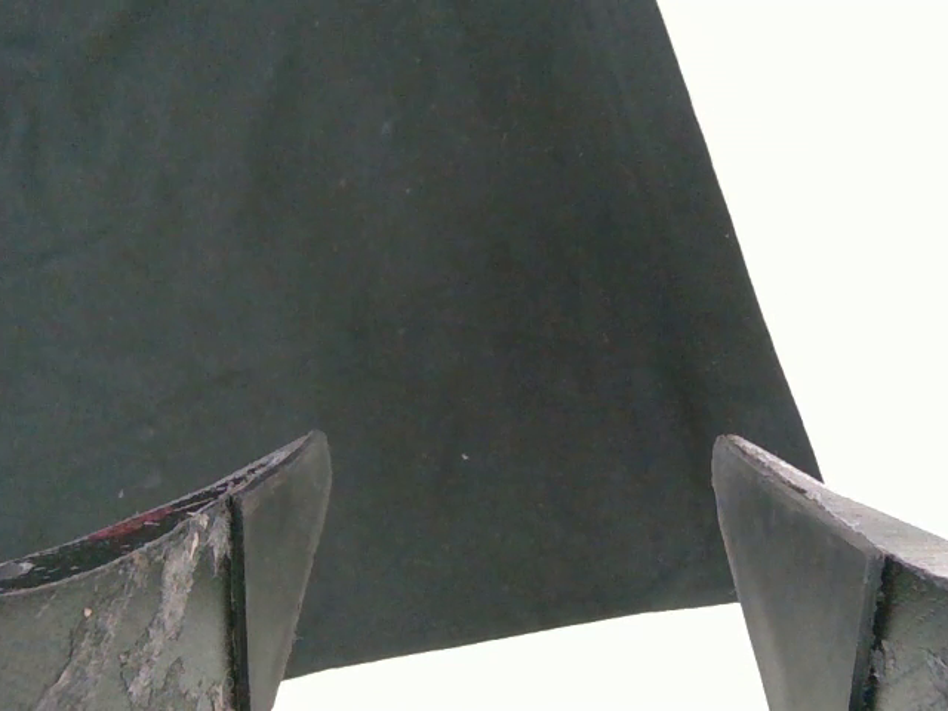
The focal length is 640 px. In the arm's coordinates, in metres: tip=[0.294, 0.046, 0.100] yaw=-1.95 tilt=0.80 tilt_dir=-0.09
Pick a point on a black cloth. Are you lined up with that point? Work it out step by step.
Black cloth: at (294, 215)
Going straight down, the gripper lands at: (588, 394)
Gap right in the image: about -0.117 m
Gap up in the image: about 0.065 m
Image right, in the arm's axes = (cos(yaw), sin(yaw)) = (cos(-1.95), sin(-1.95)) = (-0.370, -0.929)
Image up, in the arm's axes = (-sin(yaw), cos(yaw)) = (0.929, -0.370)
Move = gap right * image right + gap up * image up = -0.117 * (-0.370, -0.929) + 0.065 * (0.929, -0.370) = (0.104, 0.085) m
Target = tip + move = (0.294, 0.046) + (0.104, 0.085) = (0.398, 0.131) m
Length of the move = sqrt(0.104^2 + 0.085^2) = 0.134 m
Lined up (within 0.02 m)? 0.134 >= 0.02, so no
